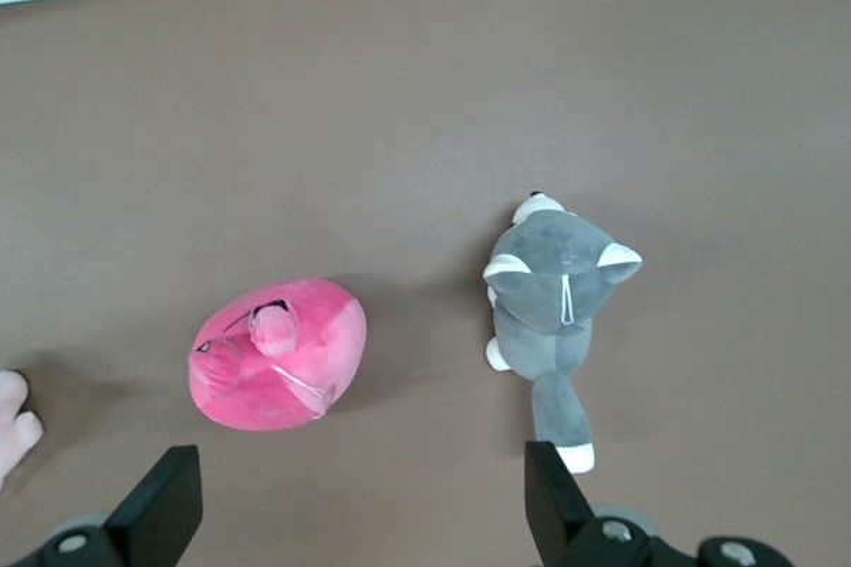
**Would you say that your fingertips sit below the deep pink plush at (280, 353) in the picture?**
yes

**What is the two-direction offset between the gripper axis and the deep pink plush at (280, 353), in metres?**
0.088 to the left, 0.062 down

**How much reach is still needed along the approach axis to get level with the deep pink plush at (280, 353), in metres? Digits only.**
0.302

